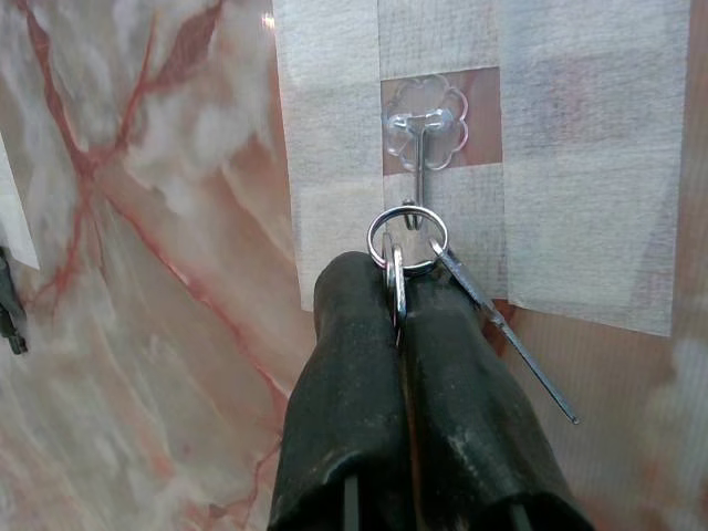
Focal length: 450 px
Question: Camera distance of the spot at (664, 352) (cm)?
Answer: 9.5 cm, roughly.

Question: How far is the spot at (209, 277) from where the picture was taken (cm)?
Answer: I'd say 17.1 cm.

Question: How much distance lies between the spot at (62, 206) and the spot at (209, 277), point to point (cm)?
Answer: About 10.5 cm, straight-line.

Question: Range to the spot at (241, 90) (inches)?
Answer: 5.5 in.

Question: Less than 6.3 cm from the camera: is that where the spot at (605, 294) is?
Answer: No

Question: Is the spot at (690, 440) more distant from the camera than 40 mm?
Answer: Yes

